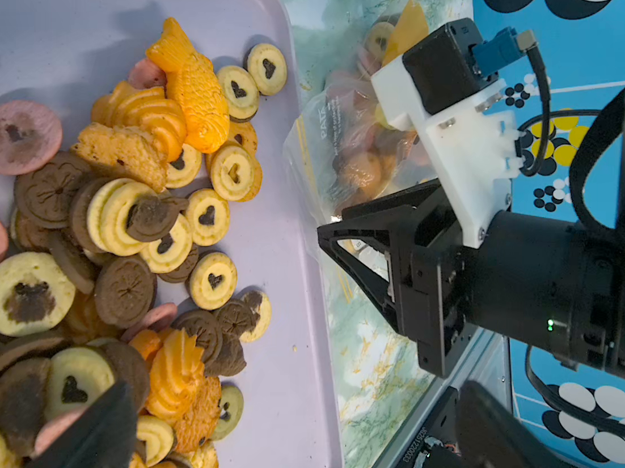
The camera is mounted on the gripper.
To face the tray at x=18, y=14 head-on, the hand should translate 11.3 cm to the left and 7.6 cm up.
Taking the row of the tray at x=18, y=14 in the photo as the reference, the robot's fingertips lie below it.
